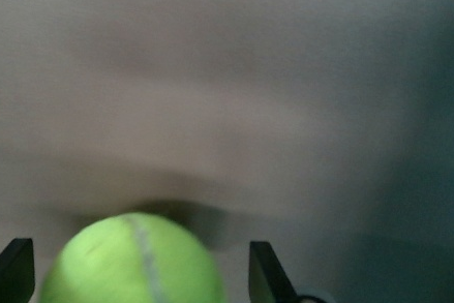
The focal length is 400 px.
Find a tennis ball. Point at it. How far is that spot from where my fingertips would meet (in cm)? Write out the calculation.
Where the fingertips would meet: pixel (144, 252), depth ≈ 16.4 cm
Tennis ball: pixel (132, 286), depth ≈ 12.1 cm
Ahead = object depth − fingertip depth = 12.1 − 16.4 = -4.3 cm
Right of the fingertips ≈ -0.1 cm
Down from the fingertips ≈ -0.5 cm
Straight-line distance = √(ahead² + right² + down²) = √((-4.3)² + (-0.1)² + (-0.5)²) = 4.3 cm
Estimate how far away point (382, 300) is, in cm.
17.7
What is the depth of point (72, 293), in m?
0.123
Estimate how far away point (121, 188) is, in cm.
16.0
